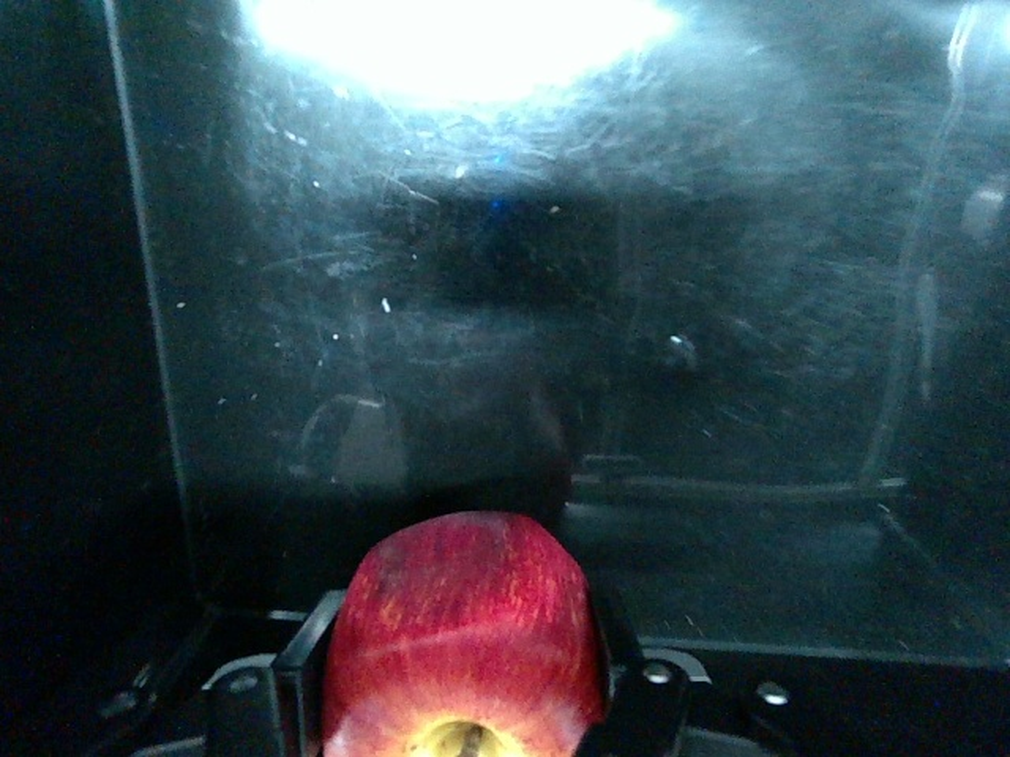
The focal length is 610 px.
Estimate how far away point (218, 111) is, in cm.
14.9
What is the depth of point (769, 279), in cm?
16.2
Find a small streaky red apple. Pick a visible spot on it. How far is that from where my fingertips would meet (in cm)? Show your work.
Where the fingertips would meet: at (471, 616), depth ≈ 16.4 cm
Small streaky red apple: at (464, 647), depth ≈ 12.1 cm
Forward = object depth − fingertip depth = 12.1 − 16.4 = -4.3 cm
Right of the fingertips ≈ 0.1 cm
Down from the fingertips ≈ -1.0 cm
Total distance = √(forward² + right² + down²) = √((-4.3)² + 0.1² + (-1.0)²) = 4.4 cm
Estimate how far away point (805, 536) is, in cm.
19.3
